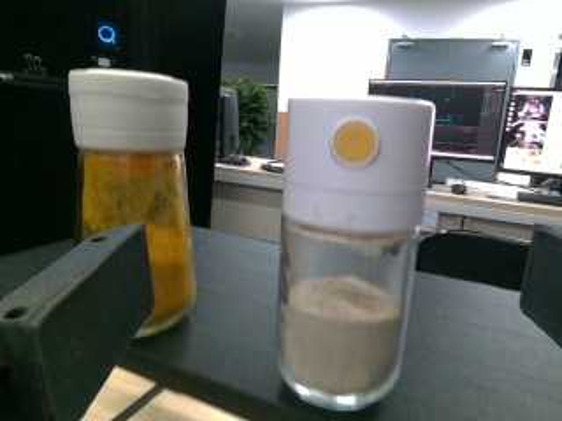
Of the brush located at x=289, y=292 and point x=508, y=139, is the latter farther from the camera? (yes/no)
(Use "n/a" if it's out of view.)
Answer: n/a
